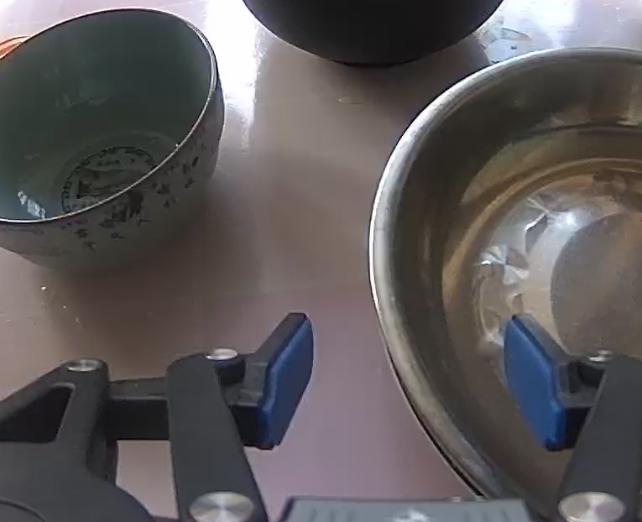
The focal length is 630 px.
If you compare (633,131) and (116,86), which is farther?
(116,86)

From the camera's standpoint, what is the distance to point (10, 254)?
0.800 ft

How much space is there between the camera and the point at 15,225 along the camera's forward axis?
18.5 centimetres

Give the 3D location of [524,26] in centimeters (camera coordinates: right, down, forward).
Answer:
(10.8, -12.5, 30.6)

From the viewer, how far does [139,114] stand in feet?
0.858

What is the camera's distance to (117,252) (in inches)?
8.18

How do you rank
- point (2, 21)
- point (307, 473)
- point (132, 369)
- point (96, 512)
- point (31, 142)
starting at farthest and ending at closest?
point (2, 21) → point (31, 142) → point (132, 369) → point (307, 473) → point (96, 512)

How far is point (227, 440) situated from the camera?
0.083 meters

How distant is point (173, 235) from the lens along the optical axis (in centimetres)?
22.1

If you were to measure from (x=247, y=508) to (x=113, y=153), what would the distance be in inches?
8.85

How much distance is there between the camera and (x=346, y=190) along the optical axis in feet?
0.827

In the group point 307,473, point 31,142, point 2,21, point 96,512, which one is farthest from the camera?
point 2,21

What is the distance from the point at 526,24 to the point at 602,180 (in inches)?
5.99

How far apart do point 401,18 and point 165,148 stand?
0.374 feet

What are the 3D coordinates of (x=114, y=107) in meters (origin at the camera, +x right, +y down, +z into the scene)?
(-0.092, -0.065, 0.260)

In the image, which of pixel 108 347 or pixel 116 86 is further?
pixel 116 86

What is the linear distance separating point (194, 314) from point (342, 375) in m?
0.059

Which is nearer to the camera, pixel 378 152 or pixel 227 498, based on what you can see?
pixel 227 498

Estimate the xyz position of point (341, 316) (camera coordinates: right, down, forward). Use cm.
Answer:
(0.7, 2.0, 22.0)

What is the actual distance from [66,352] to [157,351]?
36mm

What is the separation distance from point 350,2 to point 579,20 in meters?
0.158

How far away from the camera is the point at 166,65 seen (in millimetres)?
247

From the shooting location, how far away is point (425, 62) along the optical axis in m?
0.292
